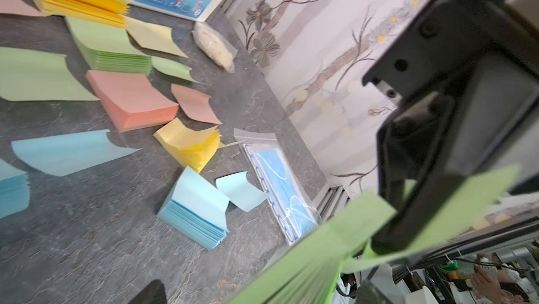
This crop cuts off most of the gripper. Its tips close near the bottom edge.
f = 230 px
Query: Would you say the blue page @ <59, 155> is left or right of the gripper?
Result: Left.
Query: Can you tell how far the blue page @ <59, 155> is from the camera (meters)? No need to be exact.
Result: 0.21 metres.
Query: Relative to my fingertips, how far to the side is the pink page @ <192, 99> (meters)? No need to be exact.
Result: Left: 0.11 metres.
